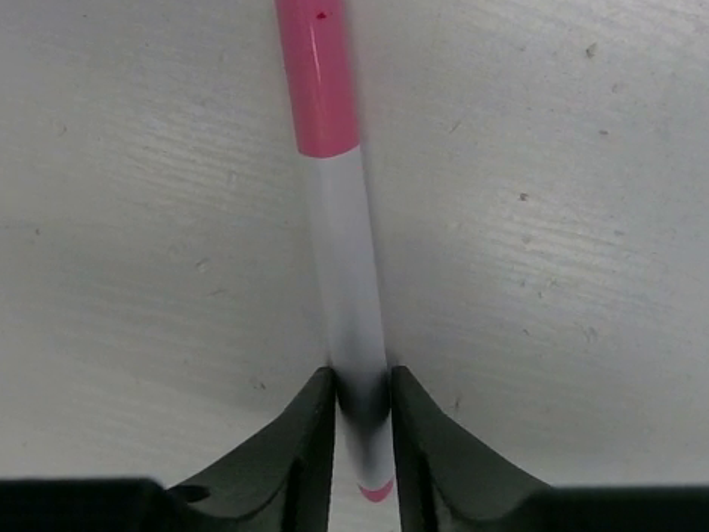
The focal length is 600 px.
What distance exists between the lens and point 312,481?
9.1 cm

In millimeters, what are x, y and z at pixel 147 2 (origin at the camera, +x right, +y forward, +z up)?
(-39, 116, 50)

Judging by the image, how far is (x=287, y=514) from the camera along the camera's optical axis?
67 mm

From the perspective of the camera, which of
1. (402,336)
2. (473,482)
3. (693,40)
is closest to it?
(473,482)

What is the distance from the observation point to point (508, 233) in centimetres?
13.1

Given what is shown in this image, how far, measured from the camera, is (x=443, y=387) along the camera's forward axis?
149mm

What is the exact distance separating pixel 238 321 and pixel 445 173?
0.196 ft

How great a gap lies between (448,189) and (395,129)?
0.017 metres

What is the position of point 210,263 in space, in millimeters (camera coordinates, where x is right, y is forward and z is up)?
(-33, 137, 0)

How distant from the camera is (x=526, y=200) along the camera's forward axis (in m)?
0.128

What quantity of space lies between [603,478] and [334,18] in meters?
0.136

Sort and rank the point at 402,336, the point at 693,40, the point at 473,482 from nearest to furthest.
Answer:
1. the point at 473,482
2. the point at 693,40
3. the point at 402,336

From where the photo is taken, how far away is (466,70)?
0.118 metres

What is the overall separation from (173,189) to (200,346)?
0.131 feet

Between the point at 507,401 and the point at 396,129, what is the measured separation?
0.074 m

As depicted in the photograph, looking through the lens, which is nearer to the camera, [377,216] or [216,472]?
[216,472]

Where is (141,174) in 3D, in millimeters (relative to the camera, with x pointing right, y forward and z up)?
(-46, 129, 19)

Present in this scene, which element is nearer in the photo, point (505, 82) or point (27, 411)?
point (505, 82)

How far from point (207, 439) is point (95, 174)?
0.074 meters

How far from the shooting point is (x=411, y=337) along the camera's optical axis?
14.3 centimetres

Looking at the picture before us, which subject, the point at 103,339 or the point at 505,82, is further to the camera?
the point at 103,339

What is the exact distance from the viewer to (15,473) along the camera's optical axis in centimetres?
16.6

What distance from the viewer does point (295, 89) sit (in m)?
0.116
